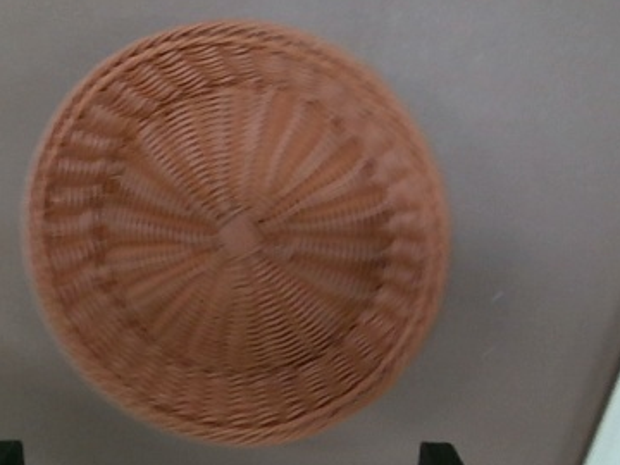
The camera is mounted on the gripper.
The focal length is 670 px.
Query: How far off is point <551, 441> from point <197, 279> in centimetres? Roughly is fine. Tell me briefly.
Result: roughly 30 centimeters
Query: how far is it the basket at <238, 229> to point <109, 381>
Use centimetres. Roughly is fine. Answer in a sentence.
Result: It's about 15 centimeters.
Query: Given 23 centimeters, is the basket at <238, 229> nearer the camera than that? (yes/no)
Result: No
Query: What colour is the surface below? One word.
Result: Grey
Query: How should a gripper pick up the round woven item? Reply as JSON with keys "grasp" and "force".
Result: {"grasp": "pinch the rim from above", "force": "gentle"}
Query: I want to know how far point <109, 381> is from the camera. Use centimetres. Roughly is fine. Tell me briefly.
Result: 48 centimeters or so.
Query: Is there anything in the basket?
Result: No, the basket is empty.
